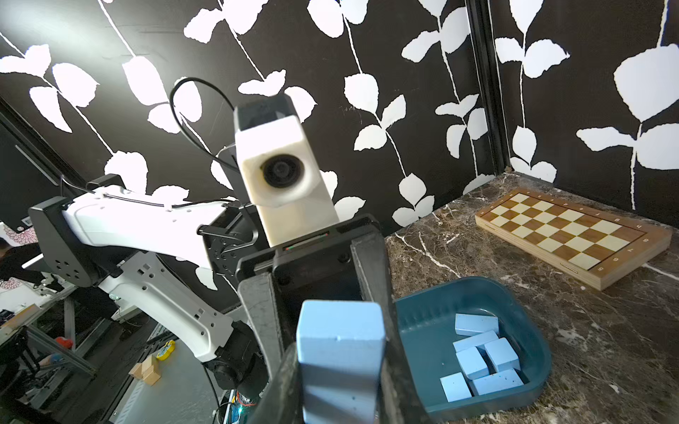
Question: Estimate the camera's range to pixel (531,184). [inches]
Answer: 22.7 inches

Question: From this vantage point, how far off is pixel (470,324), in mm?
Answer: 379 millimetres

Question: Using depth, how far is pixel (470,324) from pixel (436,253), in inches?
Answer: 7.5 inches

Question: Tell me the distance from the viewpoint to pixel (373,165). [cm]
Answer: 67.2 centimetres

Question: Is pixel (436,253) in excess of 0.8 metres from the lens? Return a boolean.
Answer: false

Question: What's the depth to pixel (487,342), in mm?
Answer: 335 millimetres

